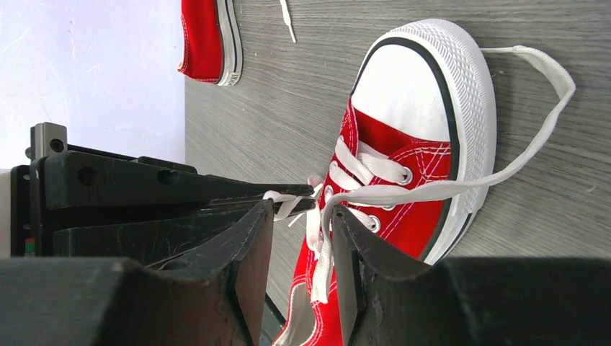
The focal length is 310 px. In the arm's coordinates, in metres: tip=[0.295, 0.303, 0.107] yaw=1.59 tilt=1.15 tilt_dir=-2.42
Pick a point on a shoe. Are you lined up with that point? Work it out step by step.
Shoe: at (210, 65)
Spot straight below the gripper: (362, 199)
Error right in the picture ≈ -0.249 m
Error up in the picture ≈ 0.118 m
Picture right, in the arm's axes = (cos(yaw), sin(yaw)) = (cos(1.59), sin(1.59)) = (-0.019, 1.000)
Picture up, in the arm's axes = (-sin(yaw), cos(yaw)) = (-1.000, -0.019)
Move = error right × picture right + error up × picture up = -0.249 × (-0.019, 1.000) + 0.118 × (-1.000, -0.019) = (-0.113, -0.251) m
New position = tip + move = (0.295, 0.303) + (-0.113, -0.251) = (0.182, 0.052) m
Distance to move = √((-0.113)² + (-0.251)²) = 0.275 m
Lined up (within 0.02 m)? 0.275 ≥ 0.02, so no
